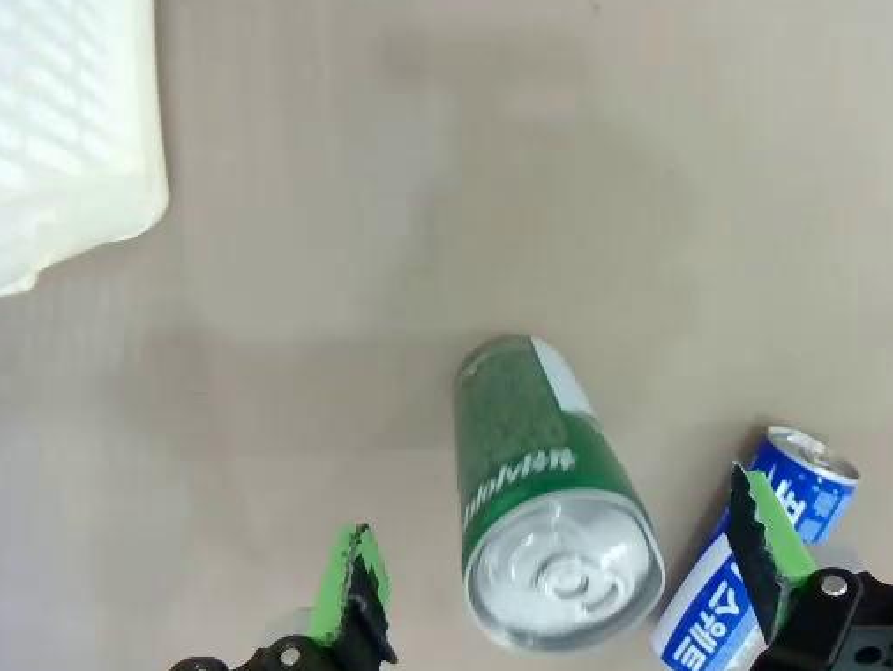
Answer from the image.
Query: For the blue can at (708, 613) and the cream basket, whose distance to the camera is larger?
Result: The blue can
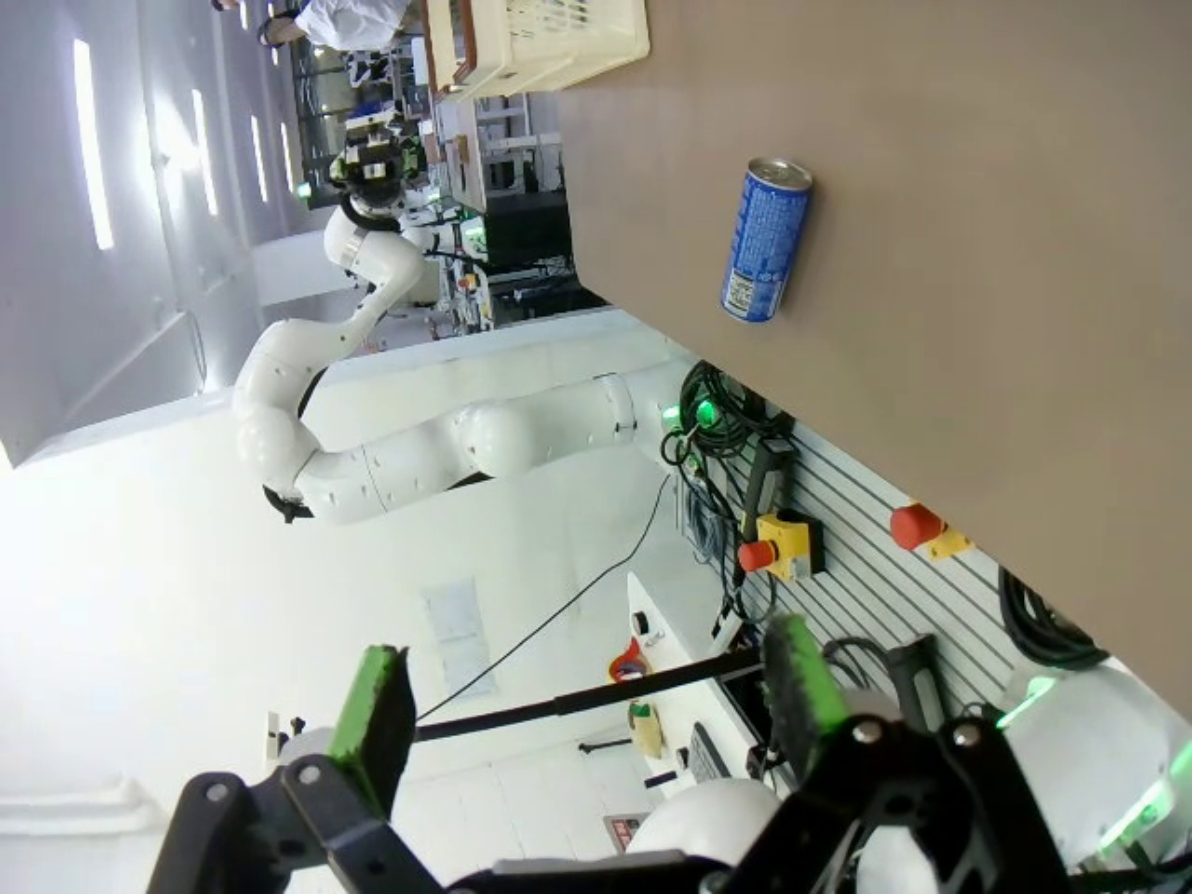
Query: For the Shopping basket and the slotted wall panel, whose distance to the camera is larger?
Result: The slotted wall panel
